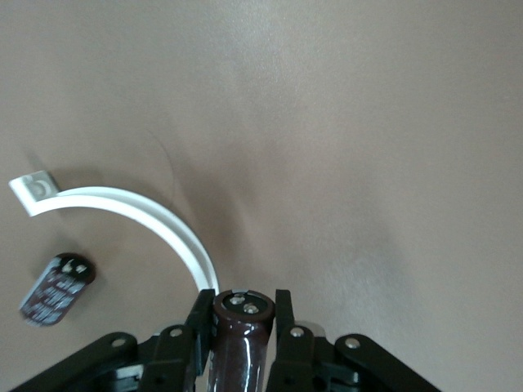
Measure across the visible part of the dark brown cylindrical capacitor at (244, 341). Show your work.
Real size: about 2.4 cm
Edge pixels: (212, 340), (267, 343)
Size in the image = sqrt((267 - 212)^2 + (343 - 340)^2) = 55 px
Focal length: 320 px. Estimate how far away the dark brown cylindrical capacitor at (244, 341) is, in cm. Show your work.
Distance = focal length * real size / size in the image = 320 * 2.4 / 55 = 14.0 cm
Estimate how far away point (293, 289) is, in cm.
23.1
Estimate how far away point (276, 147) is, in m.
0.207
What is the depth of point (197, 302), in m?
0.147
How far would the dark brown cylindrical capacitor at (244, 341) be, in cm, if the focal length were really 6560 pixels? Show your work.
Distance = focal length * real size / size in the image = 6560 * 2.4 / 55 = 286.3 cm
